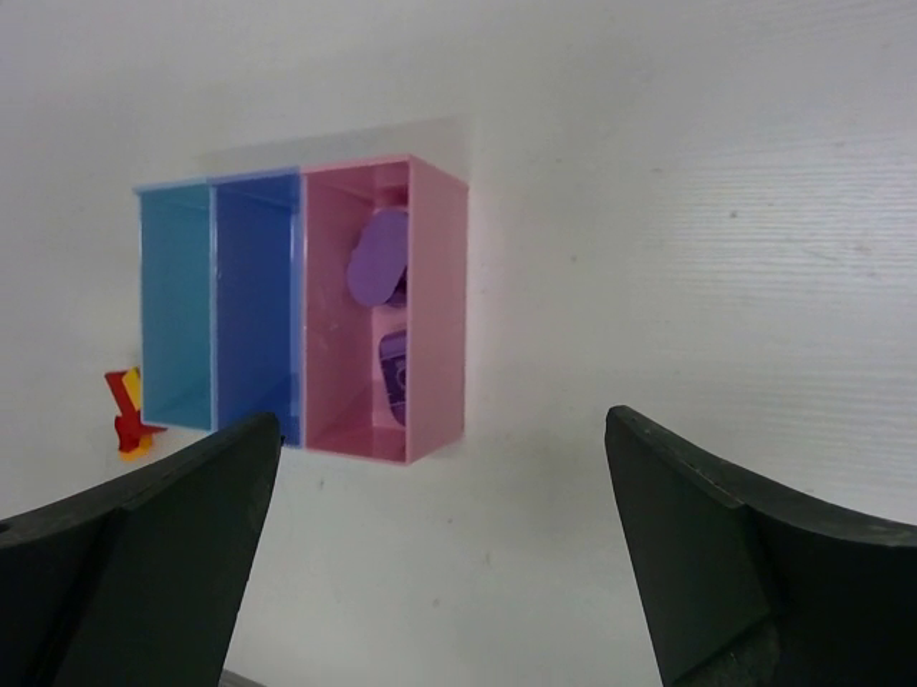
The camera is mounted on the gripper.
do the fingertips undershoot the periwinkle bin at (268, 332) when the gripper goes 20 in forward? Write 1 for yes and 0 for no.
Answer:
0
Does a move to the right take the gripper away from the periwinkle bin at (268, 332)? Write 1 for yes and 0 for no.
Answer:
1
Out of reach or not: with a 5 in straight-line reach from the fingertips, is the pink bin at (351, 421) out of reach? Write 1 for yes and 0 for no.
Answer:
1
